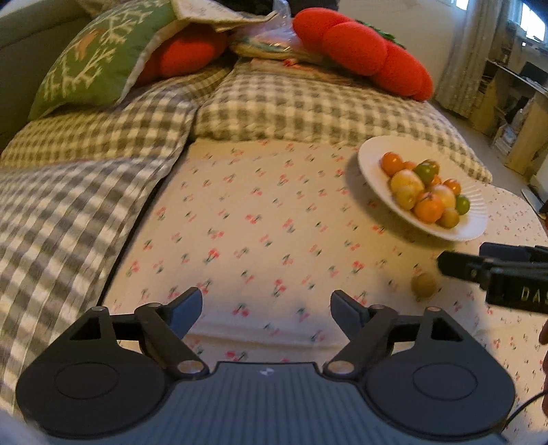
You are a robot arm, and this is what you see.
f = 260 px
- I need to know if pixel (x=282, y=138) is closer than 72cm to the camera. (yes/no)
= Yes
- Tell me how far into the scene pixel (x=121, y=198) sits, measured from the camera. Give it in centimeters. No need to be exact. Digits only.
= 25
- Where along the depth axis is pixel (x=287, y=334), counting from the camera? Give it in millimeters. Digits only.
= 209
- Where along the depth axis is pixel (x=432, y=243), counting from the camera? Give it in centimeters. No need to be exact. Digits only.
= 28
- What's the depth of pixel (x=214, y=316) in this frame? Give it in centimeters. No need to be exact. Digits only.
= 22
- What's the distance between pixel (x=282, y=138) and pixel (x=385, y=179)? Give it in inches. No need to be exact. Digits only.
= 7
